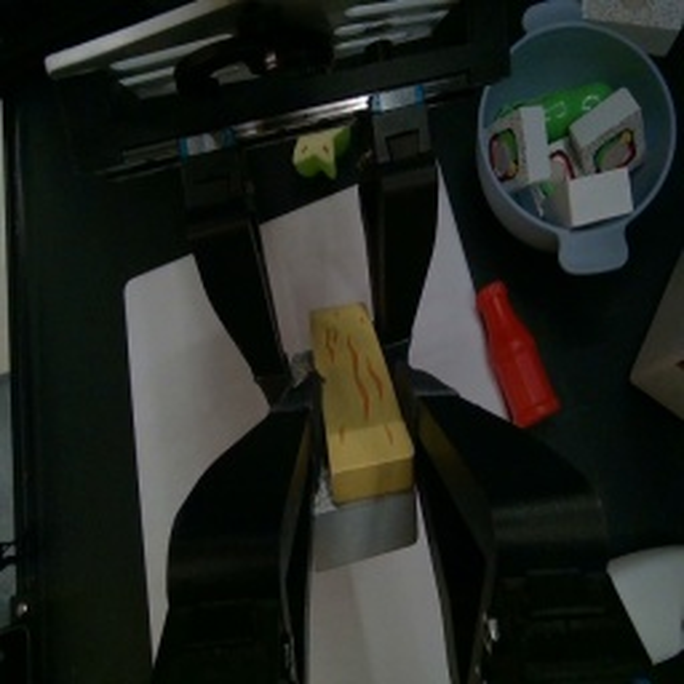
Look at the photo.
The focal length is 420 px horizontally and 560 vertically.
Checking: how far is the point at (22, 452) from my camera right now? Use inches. About 12.6 inches from the camera.
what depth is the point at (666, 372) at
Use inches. The depth is 9.0 inches.
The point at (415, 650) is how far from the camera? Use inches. Roughly 9.9 inches from the viewpoint.
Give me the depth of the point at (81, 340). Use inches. 13.2 inches.
